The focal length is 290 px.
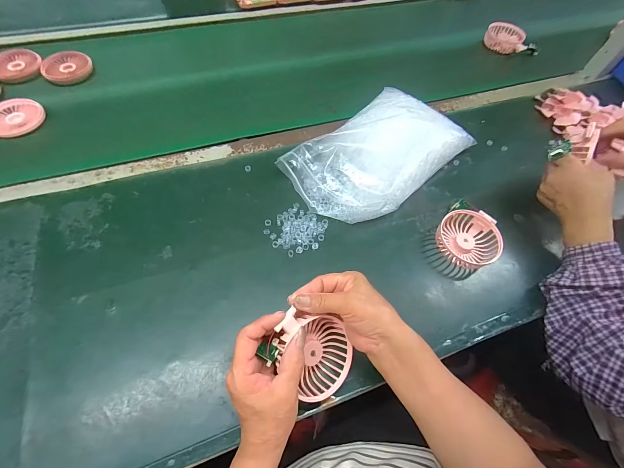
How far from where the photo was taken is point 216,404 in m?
0.33

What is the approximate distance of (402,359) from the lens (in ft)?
0.96

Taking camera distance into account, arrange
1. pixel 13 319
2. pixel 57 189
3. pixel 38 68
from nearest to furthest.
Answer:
pixel 13 319 → pixel 57 189 → pixel 38 68

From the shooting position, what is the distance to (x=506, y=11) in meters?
0.81

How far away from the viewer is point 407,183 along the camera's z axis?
460 millimetres

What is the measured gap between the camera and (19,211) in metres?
0.42

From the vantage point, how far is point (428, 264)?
44.1cm

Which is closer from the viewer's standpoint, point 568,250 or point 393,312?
point 393,312

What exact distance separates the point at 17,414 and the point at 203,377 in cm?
19.5

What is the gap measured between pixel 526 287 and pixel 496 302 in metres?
0.06

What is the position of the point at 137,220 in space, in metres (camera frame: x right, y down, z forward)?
(-0.253, -0.020, 0.427)

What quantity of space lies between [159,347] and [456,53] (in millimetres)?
945

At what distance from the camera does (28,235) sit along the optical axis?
1.327ft

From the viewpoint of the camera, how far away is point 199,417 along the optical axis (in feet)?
1.04

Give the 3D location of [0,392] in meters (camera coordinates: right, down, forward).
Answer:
(-0.340, 0.173, 0.320)

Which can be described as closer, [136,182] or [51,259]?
[51,259]

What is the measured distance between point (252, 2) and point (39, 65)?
0.51 meters

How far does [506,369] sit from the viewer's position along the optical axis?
0.54m

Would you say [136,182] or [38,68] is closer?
[136,182]

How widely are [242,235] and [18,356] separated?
28.7 centimetres

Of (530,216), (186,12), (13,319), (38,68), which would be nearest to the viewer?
(13,319)

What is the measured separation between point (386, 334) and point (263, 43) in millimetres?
773

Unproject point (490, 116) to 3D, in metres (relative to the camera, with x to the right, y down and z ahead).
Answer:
(0.363, -0.238, 0.596)
